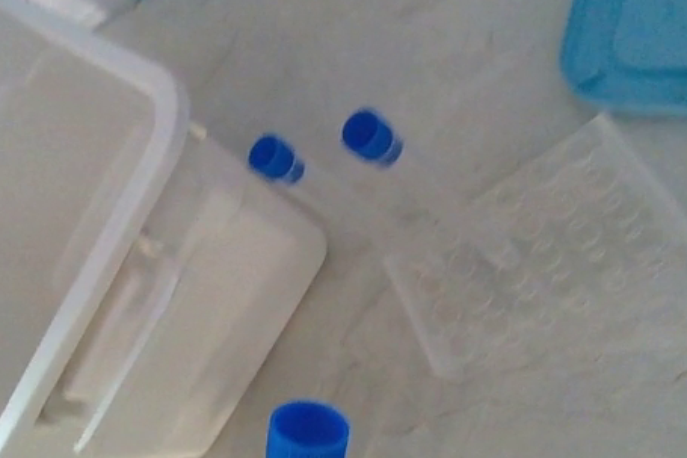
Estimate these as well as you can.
Tell me the width of the blue cap seen at (369, 136) in the real world. I need it in centimetres.
around 1.4 centimeters
Distance from the blue lid seen at (681, 30) to the blue cap seen at (369, 136) (centimetres)?
around 21.6 centimeters
What distance separates the blue lid seen at (681, 30) from the camera (centimetres)?
around 30.0 centimeters
Give me the depth of the blue cap seen at (369, 136). I need it in centimetres.
around 19.8 centimeters
What would the blue cap seen at (369, 136) measure tip to tip (centimetres)?
around 2.2 centimeters
